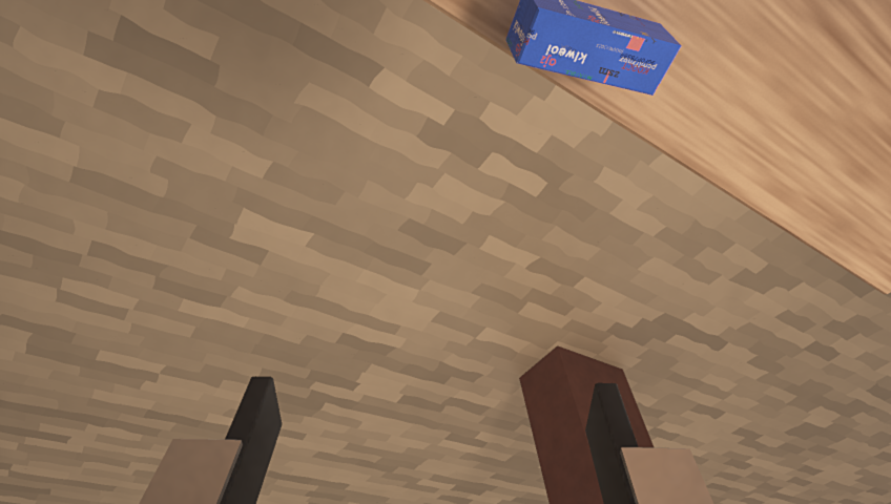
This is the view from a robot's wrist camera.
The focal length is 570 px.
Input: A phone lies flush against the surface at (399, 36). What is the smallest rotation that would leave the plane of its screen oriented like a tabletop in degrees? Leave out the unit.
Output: 0
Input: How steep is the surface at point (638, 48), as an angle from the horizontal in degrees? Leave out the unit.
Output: 0
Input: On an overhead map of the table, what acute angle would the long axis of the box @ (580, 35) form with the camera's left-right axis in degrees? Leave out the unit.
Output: 16
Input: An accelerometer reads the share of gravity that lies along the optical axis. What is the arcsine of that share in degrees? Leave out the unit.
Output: 46
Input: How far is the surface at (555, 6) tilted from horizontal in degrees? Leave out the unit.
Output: 90
